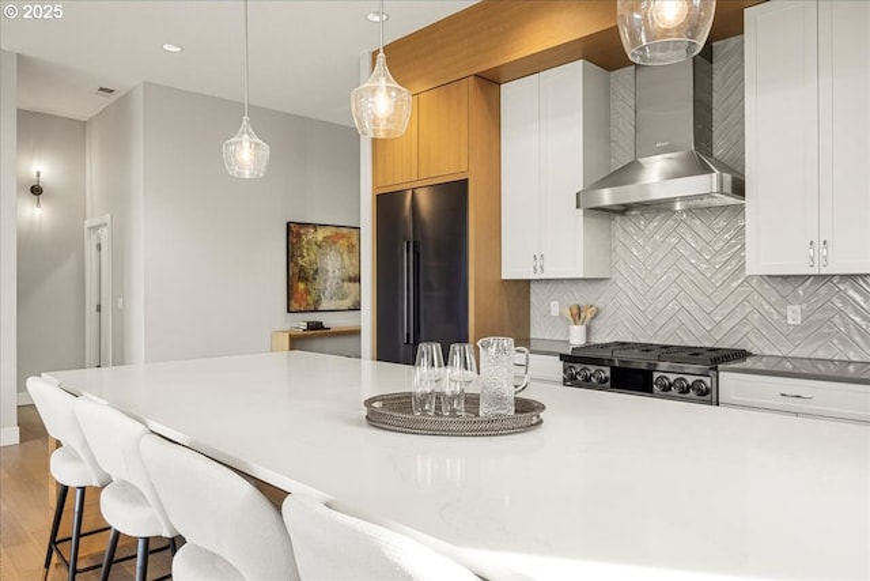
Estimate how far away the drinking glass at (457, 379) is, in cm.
158.8
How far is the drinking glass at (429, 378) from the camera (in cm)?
160.2
